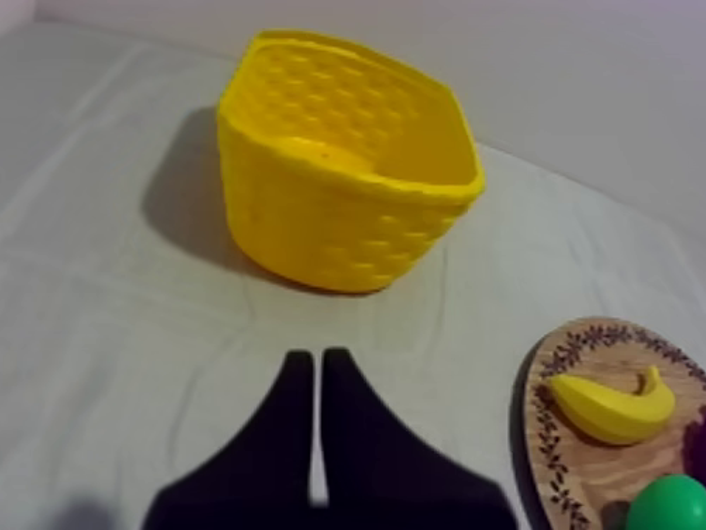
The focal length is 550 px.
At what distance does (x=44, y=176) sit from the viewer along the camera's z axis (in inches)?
15.75

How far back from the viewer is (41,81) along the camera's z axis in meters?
0.50

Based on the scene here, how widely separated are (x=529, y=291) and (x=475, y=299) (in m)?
0.07

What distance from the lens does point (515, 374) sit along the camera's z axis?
0.41 metres

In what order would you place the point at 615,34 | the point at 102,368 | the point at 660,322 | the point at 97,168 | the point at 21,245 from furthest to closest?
1. the point at 615,34
2. the point at 660,322
3. the point at 97,168
4. the point at 21,245
5. the point at 102,368

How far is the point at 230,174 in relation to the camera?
35.5 cm

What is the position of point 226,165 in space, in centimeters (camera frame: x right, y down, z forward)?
(-8.4, -6.7, 35.4)

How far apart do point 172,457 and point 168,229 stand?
0.20 m

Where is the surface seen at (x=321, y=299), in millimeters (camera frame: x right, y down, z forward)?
(-23, 26, 404)

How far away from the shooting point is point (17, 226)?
0.35 metres

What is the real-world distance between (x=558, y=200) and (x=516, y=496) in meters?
0.46

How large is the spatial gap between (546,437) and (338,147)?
34.1 cm

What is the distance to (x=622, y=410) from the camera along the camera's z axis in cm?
36.6

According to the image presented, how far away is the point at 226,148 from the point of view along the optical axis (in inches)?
13.46

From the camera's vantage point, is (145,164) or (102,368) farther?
(145,164)

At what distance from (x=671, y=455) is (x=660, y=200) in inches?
19.46

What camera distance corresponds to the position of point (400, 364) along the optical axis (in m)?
0.38

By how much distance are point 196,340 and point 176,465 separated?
0.09 meters

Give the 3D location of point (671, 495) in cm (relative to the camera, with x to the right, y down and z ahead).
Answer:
(21.5, 15.1, 29.3)

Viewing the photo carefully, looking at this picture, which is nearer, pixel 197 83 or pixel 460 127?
pixel 460 127

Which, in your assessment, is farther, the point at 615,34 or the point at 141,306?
the point at 615,34

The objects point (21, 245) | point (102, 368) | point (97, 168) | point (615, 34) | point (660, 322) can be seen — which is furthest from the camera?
point (615, 34)

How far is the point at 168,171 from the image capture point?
1.509 feet
